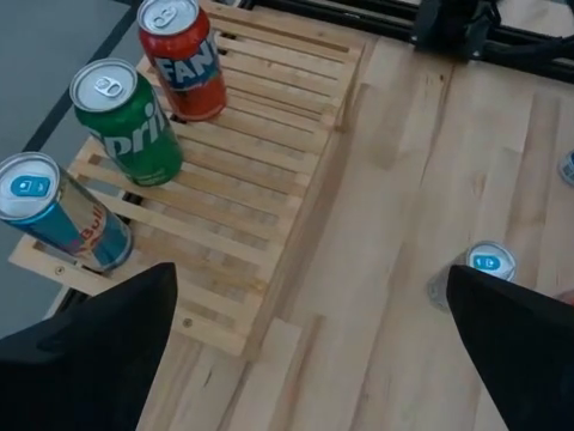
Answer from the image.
Question: If this photo were flipped horizontally, which side would the slim can at (34, 196) be on, left or right?
Answer: Right

Question: Of two statements, 'the green aluminium can at (118, 111) is left of the centre' and 'the green aluminium can at (118, 111) is right of the centre', which is true, the first or the second?
Answer: The first

